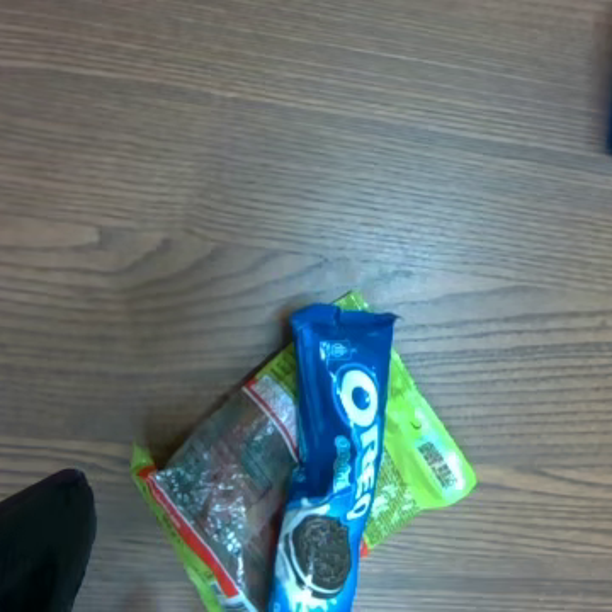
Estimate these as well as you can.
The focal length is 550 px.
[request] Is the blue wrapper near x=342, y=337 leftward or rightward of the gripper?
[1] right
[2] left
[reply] 2
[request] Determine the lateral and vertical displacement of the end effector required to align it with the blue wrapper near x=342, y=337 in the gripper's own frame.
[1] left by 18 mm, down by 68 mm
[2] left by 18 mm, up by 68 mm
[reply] 1
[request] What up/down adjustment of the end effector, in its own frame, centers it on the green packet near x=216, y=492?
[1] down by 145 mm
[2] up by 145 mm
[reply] 1
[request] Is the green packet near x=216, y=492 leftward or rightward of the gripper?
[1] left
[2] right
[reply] 1
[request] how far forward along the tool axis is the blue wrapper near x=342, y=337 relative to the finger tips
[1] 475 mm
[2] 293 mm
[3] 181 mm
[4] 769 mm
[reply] 3
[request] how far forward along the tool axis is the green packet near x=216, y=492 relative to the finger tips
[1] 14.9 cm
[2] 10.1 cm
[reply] 1
